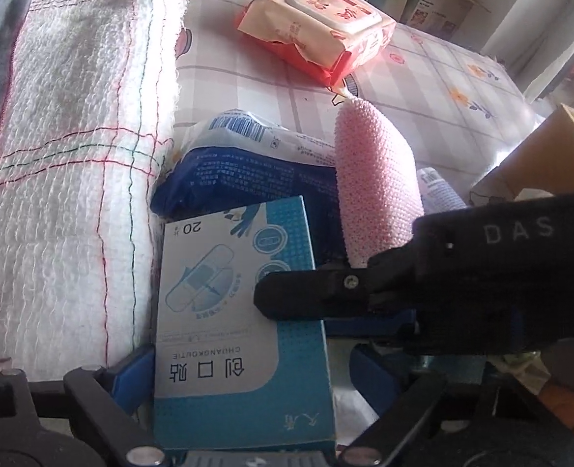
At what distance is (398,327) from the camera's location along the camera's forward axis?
0.494 feet

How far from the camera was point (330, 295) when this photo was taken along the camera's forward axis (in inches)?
4.67

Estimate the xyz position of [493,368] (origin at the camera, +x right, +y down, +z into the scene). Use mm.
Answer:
(132, 81, 192)

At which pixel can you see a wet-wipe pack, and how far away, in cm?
(316,31), 30.5 cm

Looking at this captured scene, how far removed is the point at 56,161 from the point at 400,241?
17.8 cm

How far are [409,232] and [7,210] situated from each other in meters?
0.202

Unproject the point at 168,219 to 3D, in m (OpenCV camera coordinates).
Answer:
(-0.064, -0.008, 0.192)

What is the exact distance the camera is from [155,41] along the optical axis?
227 millimetres

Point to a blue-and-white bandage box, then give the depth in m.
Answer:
(241, 302), 0.136 m

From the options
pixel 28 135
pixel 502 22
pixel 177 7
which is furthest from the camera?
pixel 502 22

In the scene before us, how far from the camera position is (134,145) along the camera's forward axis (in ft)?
0.579

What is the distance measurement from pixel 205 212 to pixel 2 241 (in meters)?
0.108

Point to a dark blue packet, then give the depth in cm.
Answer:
(241, 174), 19.5 cm

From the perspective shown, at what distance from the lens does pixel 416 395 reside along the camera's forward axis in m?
0.081

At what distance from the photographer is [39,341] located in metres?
0.110

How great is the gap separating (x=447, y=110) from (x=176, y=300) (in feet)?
1.296

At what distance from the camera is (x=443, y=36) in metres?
1.540

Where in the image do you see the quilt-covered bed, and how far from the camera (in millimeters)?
[69,150], 161 millimeters

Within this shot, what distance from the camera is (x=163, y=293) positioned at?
144 millimetres

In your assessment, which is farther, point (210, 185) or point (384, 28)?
point (384, 28)

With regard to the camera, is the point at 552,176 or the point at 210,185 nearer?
the point at 210,185
